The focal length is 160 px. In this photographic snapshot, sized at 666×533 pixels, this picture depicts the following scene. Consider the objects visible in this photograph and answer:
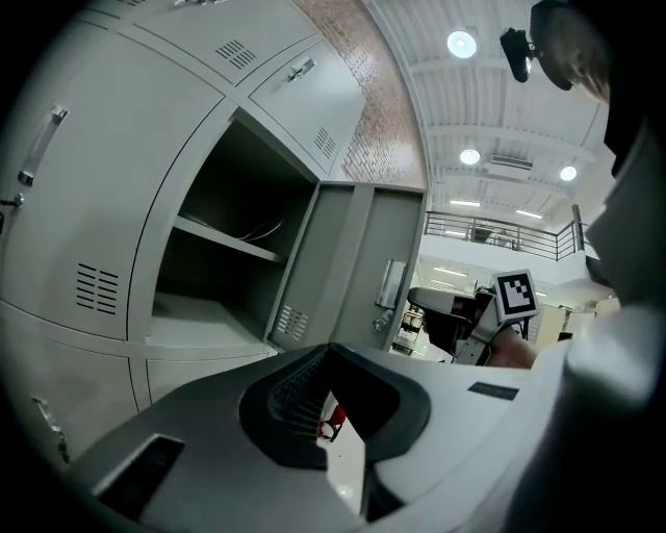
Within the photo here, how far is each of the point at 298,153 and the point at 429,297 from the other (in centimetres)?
37.3

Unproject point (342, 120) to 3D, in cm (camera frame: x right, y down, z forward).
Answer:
(3.5, -43.5, 37.4)

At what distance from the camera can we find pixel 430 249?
172.10 inches

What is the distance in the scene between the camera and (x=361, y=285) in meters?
0.311

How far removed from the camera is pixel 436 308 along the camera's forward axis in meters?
0.197

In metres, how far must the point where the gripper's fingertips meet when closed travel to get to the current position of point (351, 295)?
0.208

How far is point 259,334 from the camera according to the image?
35.7 cm

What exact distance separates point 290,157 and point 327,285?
0.290 m

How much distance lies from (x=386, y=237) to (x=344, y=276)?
117 millimetres

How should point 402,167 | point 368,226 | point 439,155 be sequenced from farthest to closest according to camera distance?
point 439,155 → point 402,167 → point 368,226

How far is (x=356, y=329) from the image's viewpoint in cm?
29.8

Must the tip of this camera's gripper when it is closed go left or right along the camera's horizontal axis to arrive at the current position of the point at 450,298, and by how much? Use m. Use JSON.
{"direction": "right", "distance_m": 0.157}

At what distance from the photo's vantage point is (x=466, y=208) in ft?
15.169

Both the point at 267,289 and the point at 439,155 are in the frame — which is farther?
the point at 439,155

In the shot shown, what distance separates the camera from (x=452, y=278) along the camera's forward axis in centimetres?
502.9

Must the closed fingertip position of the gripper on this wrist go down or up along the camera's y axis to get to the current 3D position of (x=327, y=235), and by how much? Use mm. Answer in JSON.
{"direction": "up", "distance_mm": 118}

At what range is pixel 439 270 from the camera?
5409 millimetres

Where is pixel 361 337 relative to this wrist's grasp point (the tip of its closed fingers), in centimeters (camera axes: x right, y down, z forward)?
(5.2, 9.3, 18.2)

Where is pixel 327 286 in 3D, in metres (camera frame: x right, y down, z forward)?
(-0.009, 0.048, 0.328)

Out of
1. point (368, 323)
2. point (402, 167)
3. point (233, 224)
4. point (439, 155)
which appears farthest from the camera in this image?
point (439, 155)

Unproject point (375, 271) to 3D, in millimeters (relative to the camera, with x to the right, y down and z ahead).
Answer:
(87, 14, 306)

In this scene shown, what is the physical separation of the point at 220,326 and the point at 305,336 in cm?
21.1

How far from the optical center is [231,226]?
48.9cm

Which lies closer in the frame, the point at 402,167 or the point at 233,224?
the point at 233,224

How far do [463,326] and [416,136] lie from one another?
448.2cm

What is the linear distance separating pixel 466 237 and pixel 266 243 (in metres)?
5.933
